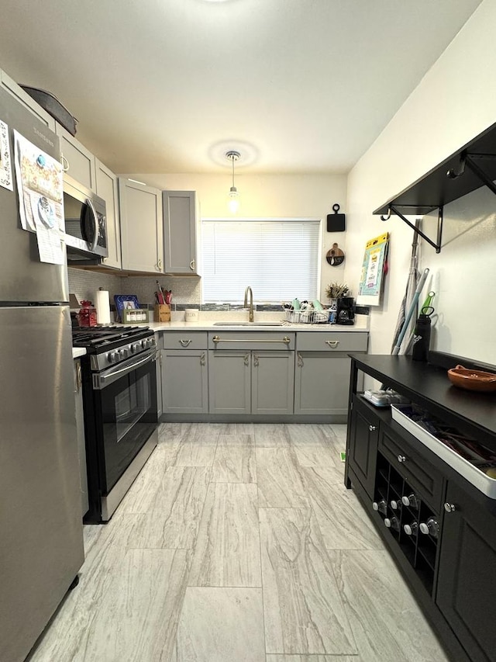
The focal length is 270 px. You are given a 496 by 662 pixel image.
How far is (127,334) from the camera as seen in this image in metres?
1.81

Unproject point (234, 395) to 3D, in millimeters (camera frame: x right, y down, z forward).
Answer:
(-129, 613, 2596)

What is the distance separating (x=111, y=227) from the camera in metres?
2.33

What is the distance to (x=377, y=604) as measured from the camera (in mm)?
1069

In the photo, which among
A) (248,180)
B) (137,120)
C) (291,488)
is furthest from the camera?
(248,180)

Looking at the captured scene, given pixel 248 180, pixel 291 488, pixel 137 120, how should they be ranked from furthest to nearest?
pixel 248 180 > pixel 137 120 > pixel 291 488

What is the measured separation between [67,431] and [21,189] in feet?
2.81

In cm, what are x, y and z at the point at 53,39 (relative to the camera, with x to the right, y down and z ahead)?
(-100, -150, 141)

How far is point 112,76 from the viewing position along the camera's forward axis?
1.64 metres

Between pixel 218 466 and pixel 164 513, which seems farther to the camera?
pixel 218 466

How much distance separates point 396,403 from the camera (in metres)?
1.39

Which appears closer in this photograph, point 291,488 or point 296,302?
point 291,488

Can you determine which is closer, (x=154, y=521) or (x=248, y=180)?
(x=154, y=521)

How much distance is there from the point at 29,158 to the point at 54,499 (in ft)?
3.79

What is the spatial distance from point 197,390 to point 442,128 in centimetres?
253

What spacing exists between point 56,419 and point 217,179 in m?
2.81

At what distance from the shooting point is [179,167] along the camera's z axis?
2.81 meters

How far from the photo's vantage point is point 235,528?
4.68ft

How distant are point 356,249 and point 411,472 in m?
2.17

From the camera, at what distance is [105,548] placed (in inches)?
51.8

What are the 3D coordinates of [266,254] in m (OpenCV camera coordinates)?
(0.22, -0.88, 3.14)

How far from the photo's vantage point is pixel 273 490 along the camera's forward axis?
1.72 meters

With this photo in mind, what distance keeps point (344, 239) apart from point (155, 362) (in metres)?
2.35
